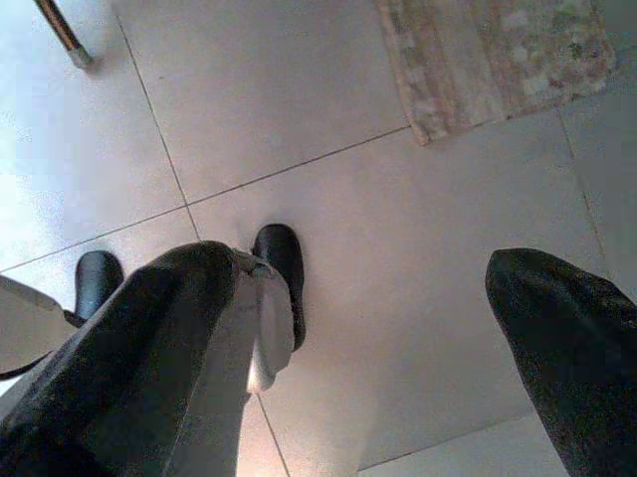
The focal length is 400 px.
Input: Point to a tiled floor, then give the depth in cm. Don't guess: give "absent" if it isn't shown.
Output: (x=378, y=149), 60.0 cm
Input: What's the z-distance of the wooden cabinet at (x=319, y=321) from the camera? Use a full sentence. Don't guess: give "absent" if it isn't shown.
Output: absent
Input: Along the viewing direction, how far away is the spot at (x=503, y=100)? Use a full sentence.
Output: In this image, the depth of the spot at (x=503, y=100) is roughly 60.2 cm.
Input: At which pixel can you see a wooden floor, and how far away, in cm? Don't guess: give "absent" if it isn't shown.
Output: absent
